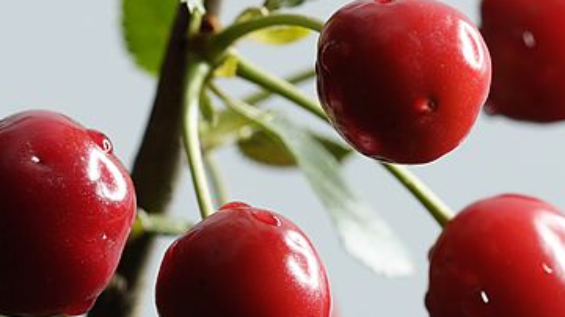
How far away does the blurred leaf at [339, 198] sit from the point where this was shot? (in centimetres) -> About 27.2 centimetres from the camera.
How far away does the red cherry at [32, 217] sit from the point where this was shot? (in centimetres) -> About 23.0 centimetres from the camera.
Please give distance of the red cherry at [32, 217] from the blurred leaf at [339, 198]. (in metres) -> Just about 0.052 metres.
